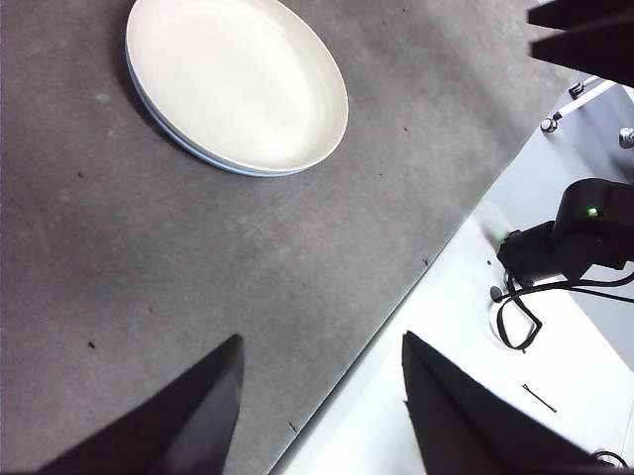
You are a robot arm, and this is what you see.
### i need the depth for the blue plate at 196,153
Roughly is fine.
37 cm

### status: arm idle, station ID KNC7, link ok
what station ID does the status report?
KNC7

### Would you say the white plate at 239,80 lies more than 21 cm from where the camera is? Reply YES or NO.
YES

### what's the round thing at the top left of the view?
a white plate with a blue rim

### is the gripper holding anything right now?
No, the gripper fingers are apart with nothing between them.

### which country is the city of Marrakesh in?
Morocco

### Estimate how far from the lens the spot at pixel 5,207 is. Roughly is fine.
30 cm

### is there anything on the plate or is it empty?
The plate is empty.

